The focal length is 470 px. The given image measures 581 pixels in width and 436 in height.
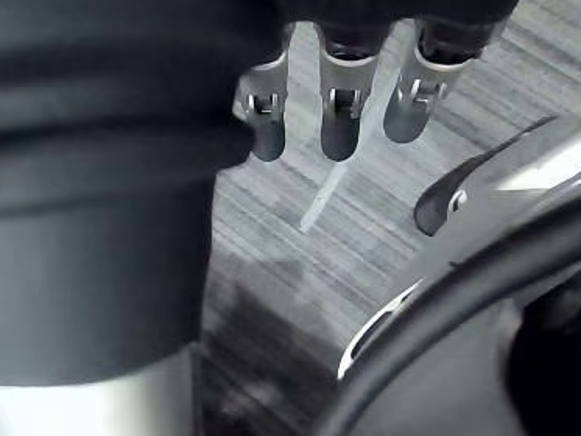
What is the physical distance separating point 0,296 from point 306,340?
605 mm

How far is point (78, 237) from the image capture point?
0.176 ft

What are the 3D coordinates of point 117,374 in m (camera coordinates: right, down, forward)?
(-0.023, 0.021, 0.060)

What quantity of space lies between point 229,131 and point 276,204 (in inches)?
23.03

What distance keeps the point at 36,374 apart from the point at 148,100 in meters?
0.037

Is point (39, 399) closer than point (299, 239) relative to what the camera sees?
Yes

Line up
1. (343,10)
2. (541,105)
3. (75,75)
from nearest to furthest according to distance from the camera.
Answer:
(75,75)
(343,10)
(541,105)

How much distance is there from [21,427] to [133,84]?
0.154 feet

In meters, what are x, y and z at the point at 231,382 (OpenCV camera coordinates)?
(-0.086, 0.237, 0.653)

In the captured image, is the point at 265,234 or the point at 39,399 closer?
the point at 39,399

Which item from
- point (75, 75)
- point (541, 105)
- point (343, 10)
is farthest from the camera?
point (541, 105)

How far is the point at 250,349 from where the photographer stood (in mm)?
651

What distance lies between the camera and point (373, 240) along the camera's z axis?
0.614 metres

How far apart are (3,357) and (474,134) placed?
609 mm

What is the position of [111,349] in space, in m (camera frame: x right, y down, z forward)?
(-0.024, 0.017, 0.059)

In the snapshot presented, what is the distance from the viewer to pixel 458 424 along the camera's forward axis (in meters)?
0.065

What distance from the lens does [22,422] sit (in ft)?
0.193

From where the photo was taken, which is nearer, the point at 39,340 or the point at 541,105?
the point at 39,340

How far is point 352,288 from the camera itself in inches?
24.54

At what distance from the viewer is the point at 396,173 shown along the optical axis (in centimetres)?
61.1

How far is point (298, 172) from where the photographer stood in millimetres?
641

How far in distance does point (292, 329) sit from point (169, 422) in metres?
0.587

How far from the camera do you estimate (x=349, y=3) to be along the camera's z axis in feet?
0.276
